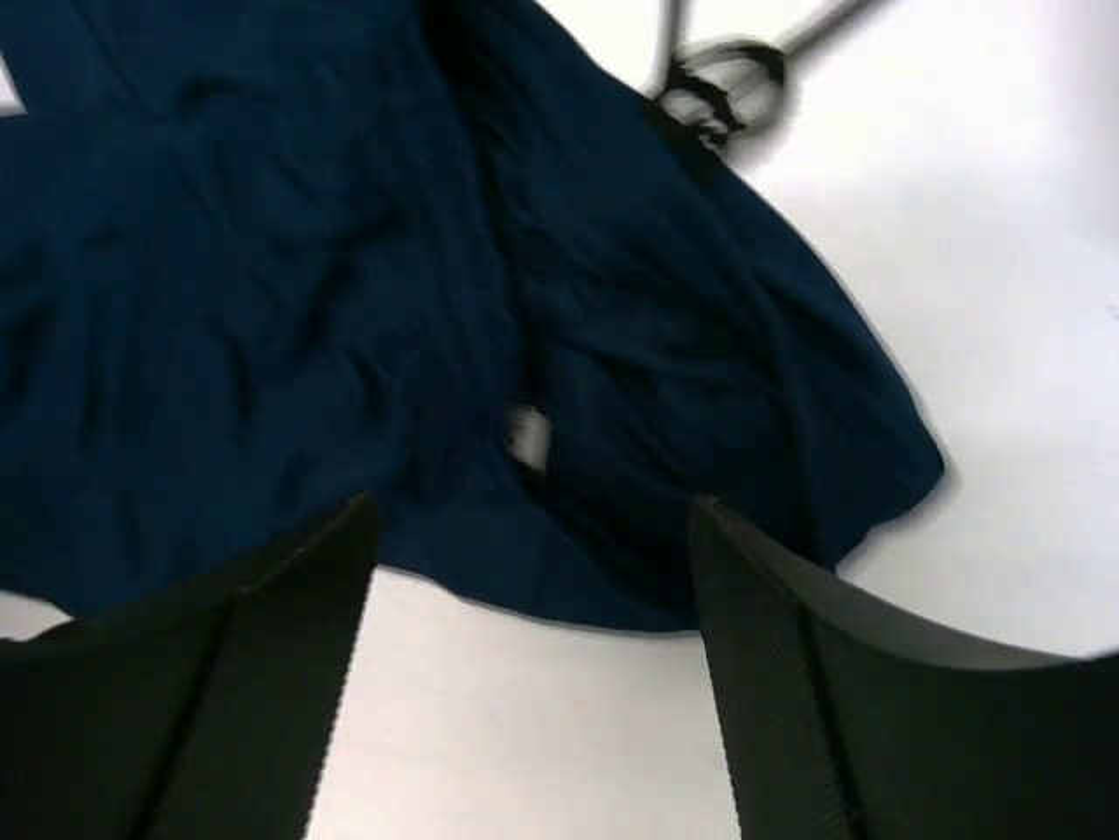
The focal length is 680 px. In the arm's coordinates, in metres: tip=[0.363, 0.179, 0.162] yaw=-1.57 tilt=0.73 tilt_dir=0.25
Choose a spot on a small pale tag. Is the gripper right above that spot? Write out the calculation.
Small pale tag: at (525, 436)
Where the gripper would land: (622, 413)
Error right in the picture ≈ -0.042 m
Error up in the picture ≈ -0.012 m
Picture right, in the arm's axes = (cos(yaw), sin(yaw)) = (cos(-1.57), sin(-1.57)) = (0.001, -1.000)
Picture up, in the arm's axes = (-sin(yaw), cos(yaw)) = (1.000, 0.001)
Move = error right * picture right + error up * picture up = -0.042 * (0.001, -1.000) + (-0.012) * (1.000, 0.001) = (-0.012, 0.042) m
Goal = tip + move = (0.363, 0.179) + (-0.012, 0.042) = (0.351, 0.221) m
Length of the move = sqrt((-0.012)^2 + 0.042^2) = 0.044 m
Lined up (within 0.02 m)? 0.044 >= 0.02, so no
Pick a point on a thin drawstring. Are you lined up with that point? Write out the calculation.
Thin drawstring: at (715, 79)
Where the gripper would land: (622, 413)
Error right in the picture ≈ 0.033 m
Error up in the picture ≈ 0.128 m
Picture right, in the arm's axes = (cos(yaw), sin(yaw)) = (cos(-1.57), sin(-1.57)) = (0.001, -1.000)
Picture up, in the arm's axes = (-sin(yaw), cos(yaw)) = (1.000, 0.001)
Move = error right * picture right + error up * picture up = 0.033 * (0.001, -1.000) + 0.128 * (1.000, 0.001) = (0.128, -0.033) m
Goal = tip + move = (0.363, 0.179) + (0.128, -0.033) = (0.491, 0.146) m
Length of the move = sqrt(0.128^2 + (-0.033)^2) = 0.132 m
Lined up (within 0.02 m)? 0.132 >= 0.02, so no
